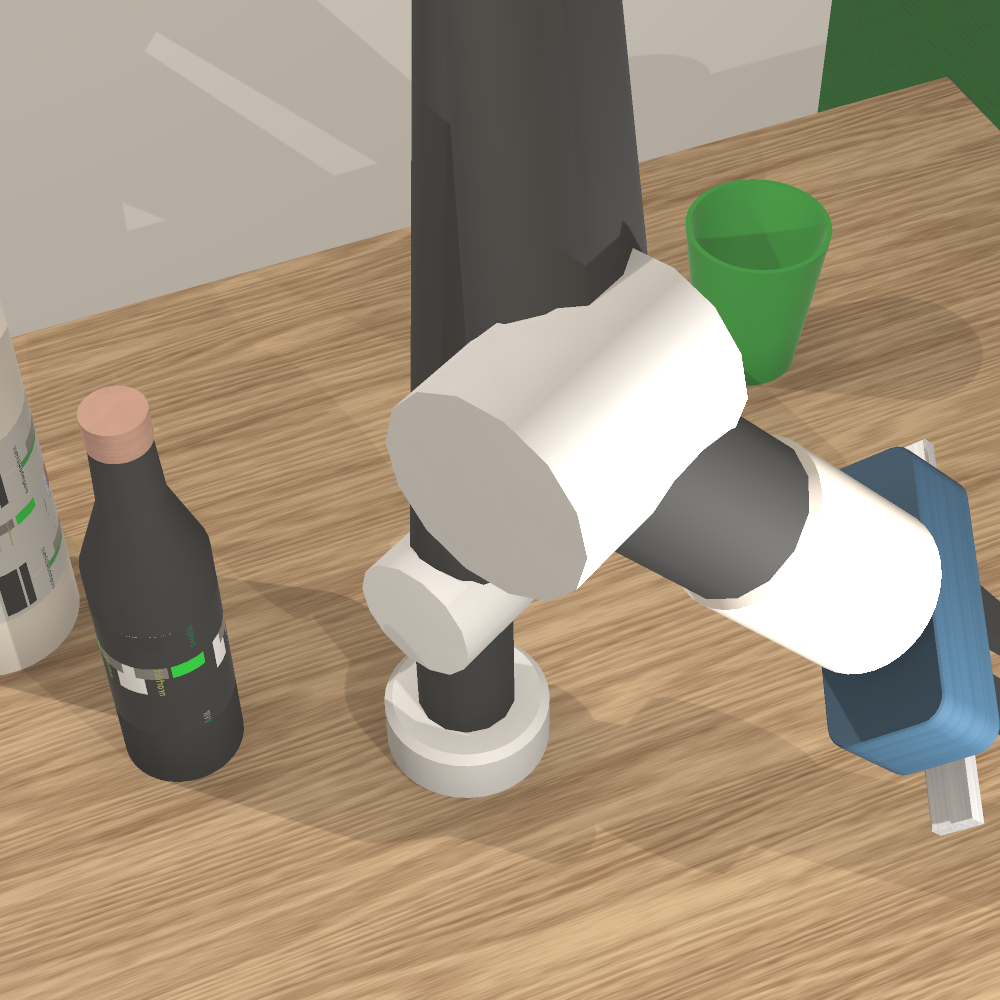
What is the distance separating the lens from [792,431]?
3.741 feet

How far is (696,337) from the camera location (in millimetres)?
481

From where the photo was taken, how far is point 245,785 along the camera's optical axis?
98.1cm

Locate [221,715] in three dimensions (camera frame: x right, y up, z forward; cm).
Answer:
(-13.6, -10.5, 96.3)

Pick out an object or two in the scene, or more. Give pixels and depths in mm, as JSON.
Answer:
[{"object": "bottle", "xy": [154, 600], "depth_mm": 880}]

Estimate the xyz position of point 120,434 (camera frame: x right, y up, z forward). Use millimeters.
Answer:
(-158, 27, 822)

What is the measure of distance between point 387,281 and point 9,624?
0.352m

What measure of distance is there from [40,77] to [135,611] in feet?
1.757

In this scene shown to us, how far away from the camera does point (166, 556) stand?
874 millimetres

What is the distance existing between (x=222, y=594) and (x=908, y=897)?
1.282 ft

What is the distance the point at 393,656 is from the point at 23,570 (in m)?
0.194

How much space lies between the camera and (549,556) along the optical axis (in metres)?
0.473

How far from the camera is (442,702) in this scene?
944mm

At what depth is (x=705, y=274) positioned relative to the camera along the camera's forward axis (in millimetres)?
1108

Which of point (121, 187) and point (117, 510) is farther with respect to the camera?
point (121, 187)

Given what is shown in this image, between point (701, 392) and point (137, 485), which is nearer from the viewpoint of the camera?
point (701, 392)

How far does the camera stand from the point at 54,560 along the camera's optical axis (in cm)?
100.9
